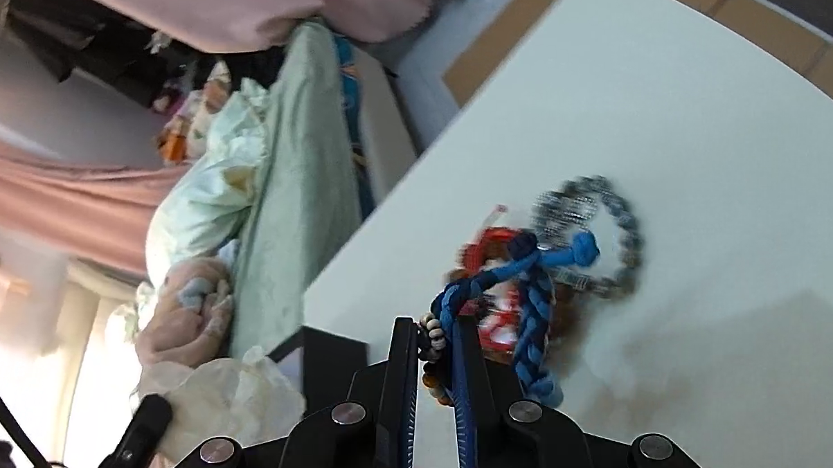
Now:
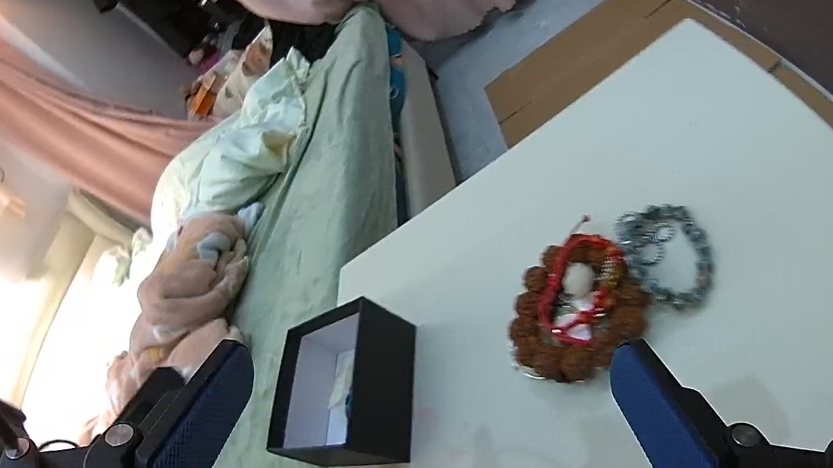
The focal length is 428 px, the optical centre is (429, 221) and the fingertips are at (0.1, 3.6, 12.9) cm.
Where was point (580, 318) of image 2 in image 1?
[501, 320]
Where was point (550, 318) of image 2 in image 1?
[474, 323]
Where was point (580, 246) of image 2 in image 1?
[493, 240]
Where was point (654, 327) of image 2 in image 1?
[583, 321]
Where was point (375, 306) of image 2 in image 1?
[319, 333]
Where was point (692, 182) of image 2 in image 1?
[614, 144]
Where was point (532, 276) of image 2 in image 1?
[454, 280]
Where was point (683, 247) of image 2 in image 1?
[606, 223]
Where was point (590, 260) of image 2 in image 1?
[506, 255]
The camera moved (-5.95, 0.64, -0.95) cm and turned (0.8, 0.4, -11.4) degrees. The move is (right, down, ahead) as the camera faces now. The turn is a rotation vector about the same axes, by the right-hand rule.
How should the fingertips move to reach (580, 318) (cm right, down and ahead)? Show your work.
Same point in image 1: (501, 320)
Lens distortion: too large to triangulate
Estimated depth ≈ 21.9 cm
Right of the camera ≈ 8.3 cm
Down from the camera ≈ 5.3 cm
From the fingertips = (right, down, depth) - fingertips = (8.3, 5.3, 21.9) - (0.1, 3.6, 12.9) = (8.2, 1.7, 9.0) cm
Between the fingers? no
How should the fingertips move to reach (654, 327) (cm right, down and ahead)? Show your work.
Same point in image 1: (583, 321)
Lens distortion: too large to triangulate
Estimated depth ≈ 20.2 cm
Right of the camera ≈ 12.2 cm
Down from the camera ≈ 5.7 cm
From the fingertips = (right, down, depth) - fingertips = (12.2, 5.7, 20.2) - (0.1, 3.6, 12.9) = (12.1, 2.1, 7.3) cm
Between the fingers? no
